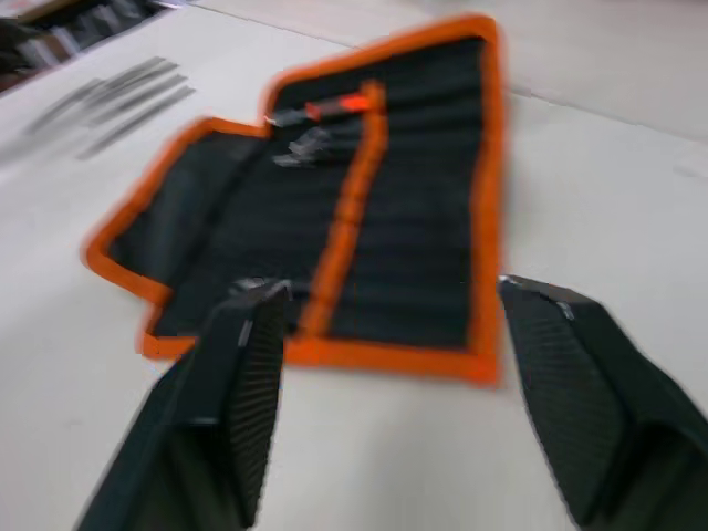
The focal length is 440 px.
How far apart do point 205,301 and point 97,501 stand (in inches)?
6.29

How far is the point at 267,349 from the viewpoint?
0.08m

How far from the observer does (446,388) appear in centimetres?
15.4

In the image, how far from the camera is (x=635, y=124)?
0.21 m

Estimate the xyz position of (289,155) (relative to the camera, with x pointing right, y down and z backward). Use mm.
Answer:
(-39, -68, -272)

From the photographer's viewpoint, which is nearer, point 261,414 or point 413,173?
point 261,414

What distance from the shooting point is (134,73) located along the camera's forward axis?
522 mm

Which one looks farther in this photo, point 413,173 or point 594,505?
point 413,173

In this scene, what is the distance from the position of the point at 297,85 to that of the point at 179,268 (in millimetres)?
151

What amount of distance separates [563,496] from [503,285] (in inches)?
1.78

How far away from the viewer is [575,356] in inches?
2.66

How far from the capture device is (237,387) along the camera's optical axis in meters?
0.06

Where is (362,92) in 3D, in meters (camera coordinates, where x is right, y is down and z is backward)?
(0.006, -0.105, -0.267)

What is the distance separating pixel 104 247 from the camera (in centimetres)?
22.8

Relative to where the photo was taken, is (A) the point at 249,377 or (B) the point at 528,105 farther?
(B) the point at 528,105

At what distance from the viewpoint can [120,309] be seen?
0.23m

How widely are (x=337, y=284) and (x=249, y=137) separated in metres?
0.15

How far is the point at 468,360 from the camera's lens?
149 mm

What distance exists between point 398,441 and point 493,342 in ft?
0.15

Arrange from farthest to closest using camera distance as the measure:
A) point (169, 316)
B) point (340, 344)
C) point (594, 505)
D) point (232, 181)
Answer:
point (232, 181) > point (169, 316) > point (340, 344) > point (594, 505)

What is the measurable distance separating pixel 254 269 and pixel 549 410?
165 mm

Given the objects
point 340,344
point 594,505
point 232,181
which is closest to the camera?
point 594,505

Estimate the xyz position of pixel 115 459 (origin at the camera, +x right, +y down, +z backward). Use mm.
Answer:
(-33, 27, -60)
